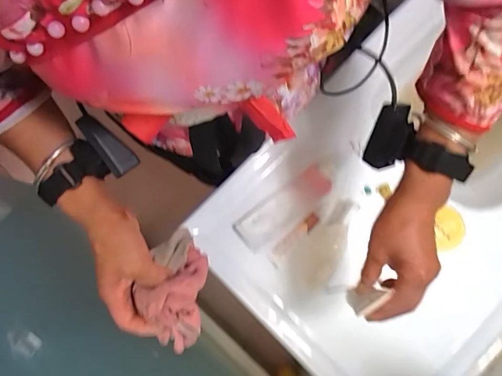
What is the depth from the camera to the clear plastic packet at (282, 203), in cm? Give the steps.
Edges: (243, 242), (326, 175)
Physical span parallel to the image plane: about 16.7 cm
Apparent span = sqrt((326 - 243)^2 + (242 - 175)^2) = 107 px
Focal length: about 390 px
Distance = focal length * physical span / apparent span = 390 * 16.7 / 107 = 60.9 cm
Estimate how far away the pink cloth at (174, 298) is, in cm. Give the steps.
Edges: (179, 228), (179, 354)
Physical span parallel to the image plane: about 13.9 cm
Apparent span = 354 - 228 = 126 px
Distance = focal length * physical span / apparent span = 390 * 13.9 / 126 = 43.0 cm
